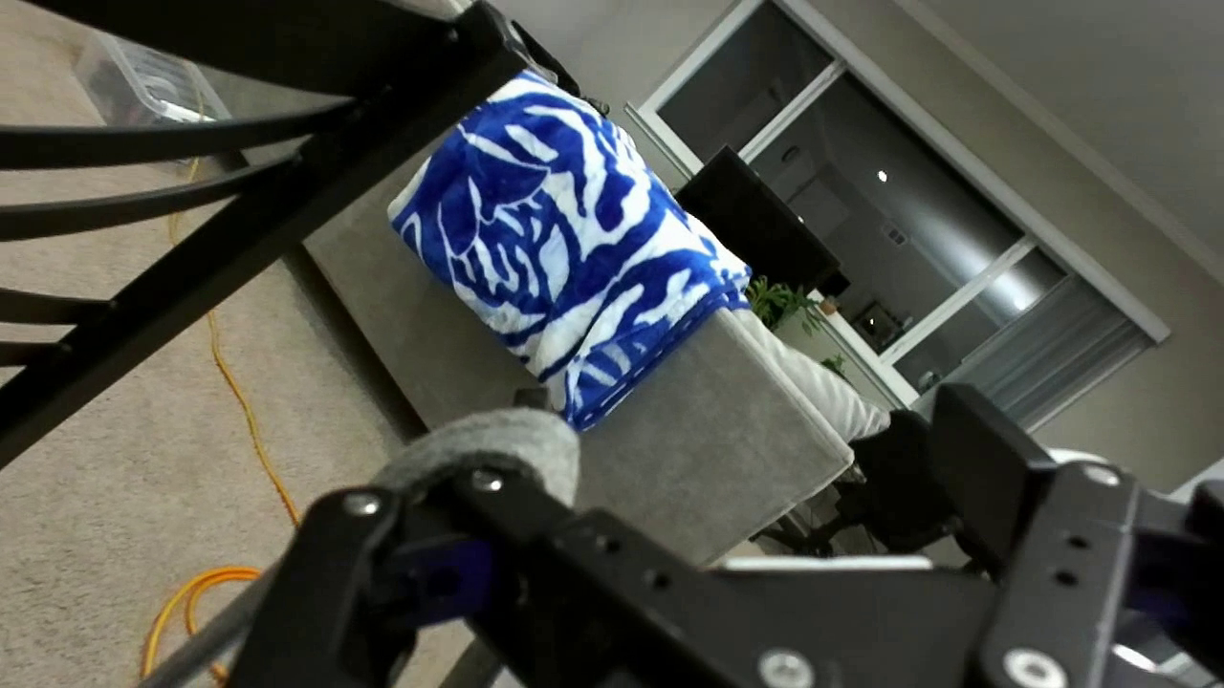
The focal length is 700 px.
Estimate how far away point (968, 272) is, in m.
4.047
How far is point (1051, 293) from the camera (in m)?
3.823
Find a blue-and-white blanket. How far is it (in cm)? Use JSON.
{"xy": [537, 216], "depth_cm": 126.0}
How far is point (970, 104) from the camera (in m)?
4.004
